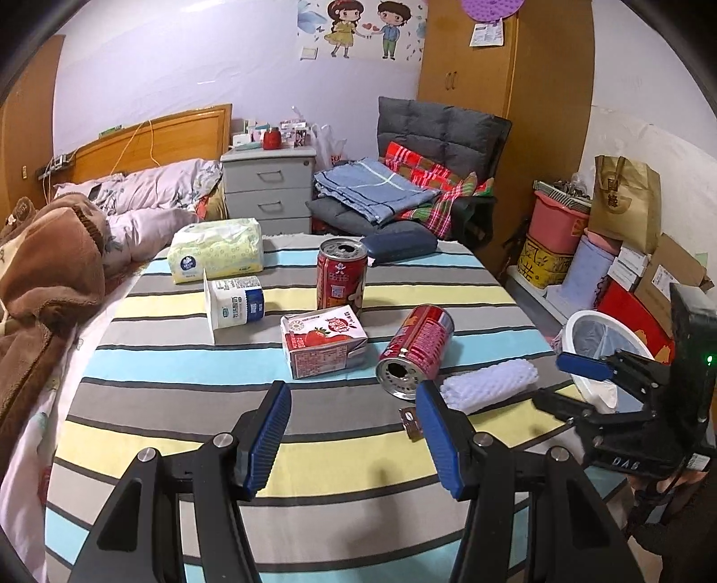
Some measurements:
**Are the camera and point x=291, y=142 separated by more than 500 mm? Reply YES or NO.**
YES

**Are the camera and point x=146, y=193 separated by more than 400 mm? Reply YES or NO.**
YES

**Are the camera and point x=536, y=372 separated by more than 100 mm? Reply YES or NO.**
YES

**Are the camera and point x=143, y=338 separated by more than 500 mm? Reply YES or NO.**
NO

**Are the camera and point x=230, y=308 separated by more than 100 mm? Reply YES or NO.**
YES

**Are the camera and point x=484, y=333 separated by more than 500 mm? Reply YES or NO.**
NO

